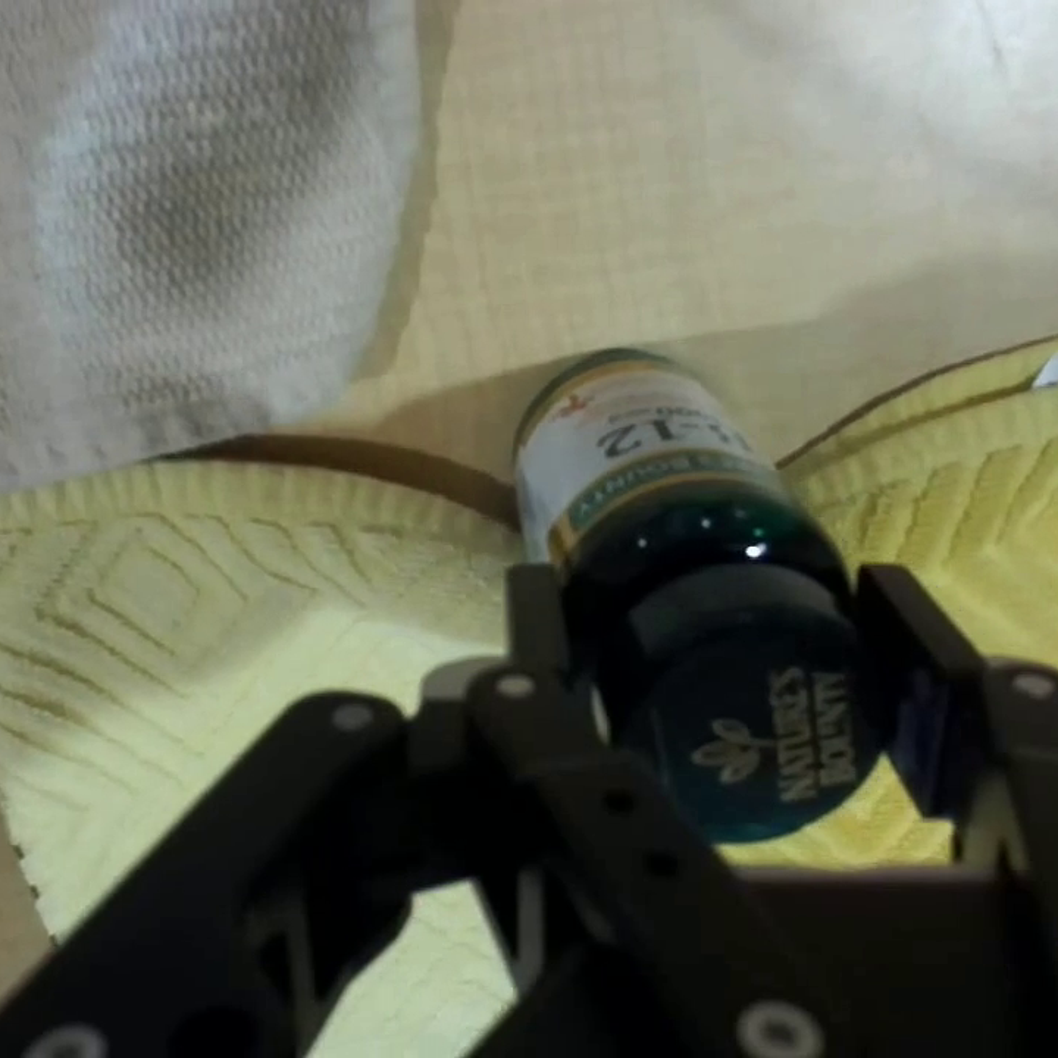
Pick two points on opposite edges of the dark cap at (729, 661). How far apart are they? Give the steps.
Actual size ≈ 4.1 cm
Edges: (712, 566), (762, 839)
Size in pixels = sqrt((762 - 712)^2 + (839 - 566)^2) = 278 px
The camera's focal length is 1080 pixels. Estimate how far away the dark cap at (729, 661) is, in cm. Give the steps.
Distance = focal length * actual size / size in pixels = 1080 * 4.1 / 278 = 15.9 cm
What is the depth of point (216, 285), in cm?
21.5
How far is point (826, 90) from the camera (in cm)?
21.9
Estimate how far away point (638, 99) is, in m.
0.218
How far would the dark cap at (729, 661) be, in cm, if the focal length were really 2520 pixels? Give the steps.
Distance = focal length * actual size / size in pixels = 2520 * 4.1 / 278 = 37.2 cm
